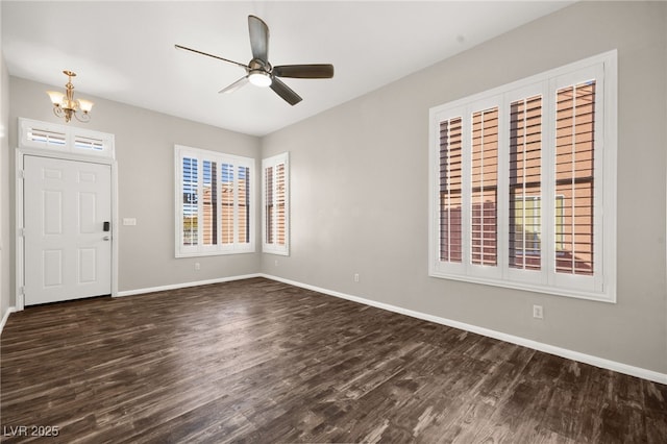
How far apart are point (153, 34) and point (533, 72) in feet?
12.9

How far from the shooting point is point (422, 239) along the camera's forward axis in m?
3.78

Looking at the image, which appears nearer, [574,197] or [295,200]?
[574,197]

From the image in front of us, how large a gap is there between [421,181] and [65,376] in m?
3.98

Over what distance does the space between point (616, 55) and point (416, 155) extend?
1.96m

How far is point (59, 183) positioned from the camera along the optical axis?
4418mm

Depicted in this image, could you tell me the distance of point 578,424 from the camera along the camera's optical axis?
1.80 metres

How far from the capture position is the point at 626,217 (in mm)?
2402

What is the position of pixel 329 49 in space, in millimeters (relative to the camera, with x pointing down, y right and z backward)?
(-1986, -42, -3375)

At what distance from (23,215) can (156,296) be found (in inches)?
82.6

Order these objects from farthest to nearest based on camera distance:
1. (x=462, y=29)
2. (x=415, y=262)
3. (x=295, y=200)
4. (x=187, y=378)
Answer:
(x=295, y=200) > (x=415, y=262) > (x=462, y=29) > (x=187, y=378)

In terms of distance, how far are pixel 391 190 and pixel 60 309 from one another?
5.01 meters

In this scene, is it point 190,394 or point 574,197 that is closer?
point 190,394

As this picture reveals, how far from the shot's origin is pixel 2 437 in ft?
5.42

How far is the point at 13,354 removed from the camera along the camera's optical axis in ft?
8.86

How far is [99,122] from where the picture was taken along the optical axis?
4.71 m

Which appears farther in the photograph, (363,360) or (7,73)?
(7,73)

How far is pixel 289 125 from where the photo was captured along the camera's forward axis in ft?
19.6

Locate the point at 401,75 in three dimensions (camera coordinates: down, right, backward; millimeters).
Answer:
(-1985, 925, -3973)

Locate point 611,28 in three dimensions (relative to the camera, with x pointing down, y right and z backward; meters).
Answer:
(-1.64, 2.35, -2.48)

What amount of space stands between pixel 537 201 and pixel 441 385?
195 cm

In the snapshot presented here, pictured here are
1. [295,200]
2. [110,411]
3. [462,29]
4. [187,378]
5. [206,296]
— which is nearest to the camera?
[110,411]

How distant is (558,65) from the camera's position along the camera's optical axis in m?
2.76
